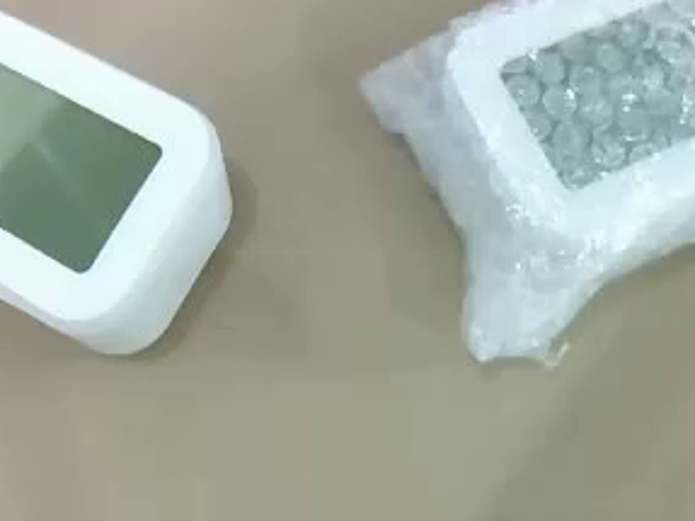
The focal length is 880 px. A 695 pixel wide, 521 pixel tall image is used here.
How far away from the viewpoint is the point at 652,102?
228 mm

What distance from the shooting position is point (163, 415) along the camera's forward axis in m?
0.264

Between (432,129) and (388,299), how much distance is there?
55 millimetres

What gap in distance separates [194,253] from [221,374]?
3.8 cm

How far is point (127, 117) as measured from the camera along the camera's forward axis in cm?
24.1

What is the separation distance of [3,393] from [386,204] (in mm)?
136

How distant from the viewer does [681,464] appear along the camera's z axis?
25.4cm

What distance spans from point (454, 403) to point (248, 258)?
0.078 meters

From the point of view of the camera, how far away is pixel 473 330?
0.246 m

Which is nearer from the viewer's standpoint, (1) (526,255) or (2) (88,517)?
(1) (526,255)

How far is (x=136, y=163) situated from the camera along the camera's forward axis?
0.237 meters

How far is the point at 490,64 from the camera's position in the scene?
0.764 ft

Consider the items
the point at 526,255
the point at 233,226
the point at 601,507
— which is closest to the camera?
the point at 526,255

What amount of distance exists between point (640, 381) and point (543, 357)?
0.032 m

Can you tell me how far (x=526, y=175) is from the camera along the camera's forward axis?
8.81 inches

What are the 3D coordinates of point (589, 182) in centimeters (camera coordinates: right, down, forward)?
(6.2, -2.1, 22.2)

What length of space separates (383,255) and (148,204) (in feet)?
0.257

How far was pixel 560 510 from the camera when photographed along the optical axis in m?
0.252

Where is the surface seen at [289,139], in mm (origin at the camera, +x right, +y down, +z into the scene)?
(-20, -40, 287)

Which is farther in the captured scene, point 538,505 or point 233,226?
point 233,226

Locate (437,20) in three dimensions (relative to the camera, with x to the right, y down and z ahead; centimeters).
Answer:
(2.9, -8.3, 29.8)

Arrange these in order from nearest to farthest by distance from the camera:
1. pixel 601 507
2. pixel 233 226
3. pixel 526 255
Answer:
pixel 526 255
pixel 601 507
pixel 233 226
